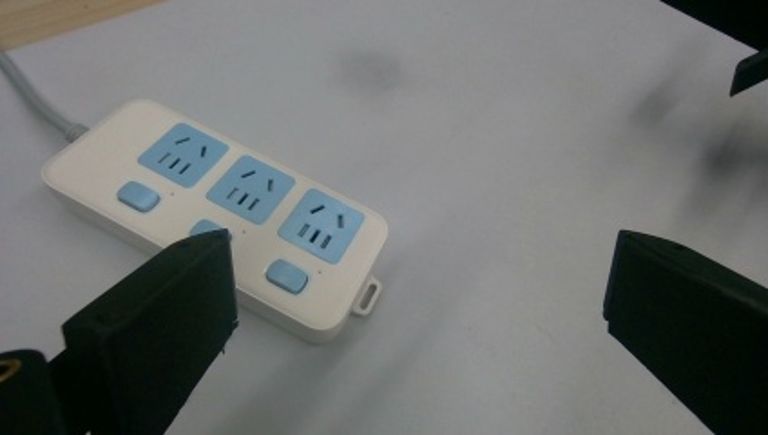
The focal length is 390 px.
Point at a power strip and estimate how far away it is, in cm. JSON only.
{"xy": [218, 211], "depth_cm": 19.4}
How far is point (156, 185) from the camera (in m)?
0.20
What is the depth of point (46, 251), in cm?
19.8
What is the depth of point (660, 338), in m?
0.07
